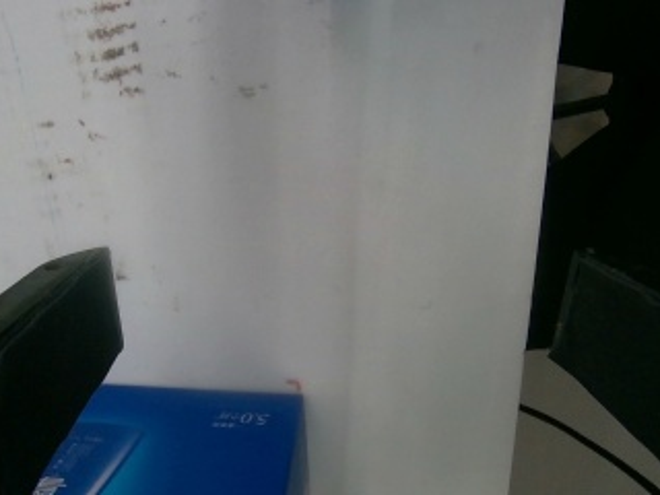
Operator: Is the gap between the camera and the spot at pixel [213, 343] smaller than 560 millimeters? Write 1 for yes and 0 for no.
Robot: 1
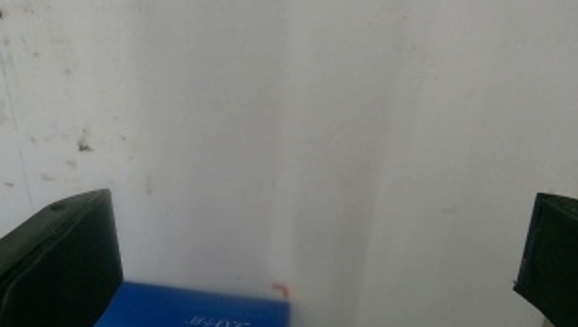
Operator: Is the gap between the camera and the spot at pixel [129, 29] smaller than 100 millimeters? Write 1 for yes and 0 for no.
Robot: 0
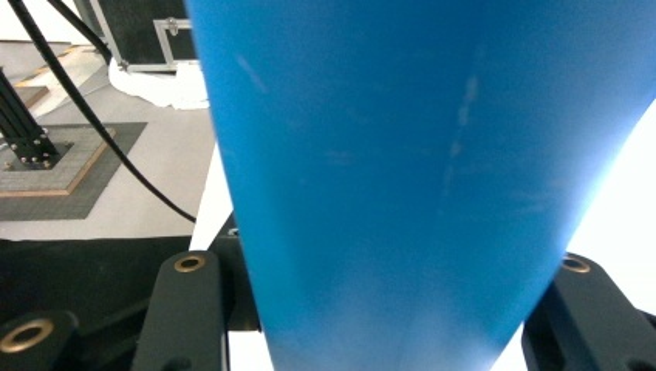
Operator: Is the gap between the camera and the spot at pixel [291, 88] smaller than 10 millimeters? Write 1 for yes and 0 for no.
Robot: 0
